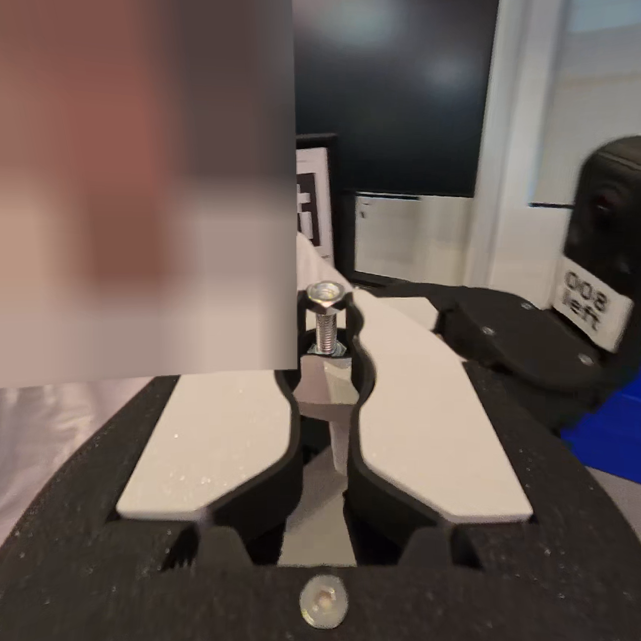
[request] Depth-wise, the point at (505, 286) or the point at (281, 544): which comes first?
[reply] The point at (281, 544).
[request] From the camera's viewpoint, is the point at (196, 449) closer in than the point at (592, 326)? (yes/no)
[reply] Yes.
[request] Guess how far the point at (553, 598) is from the lens. Answer in centimeters.
[reply] Approx. 5.2 centimeters.
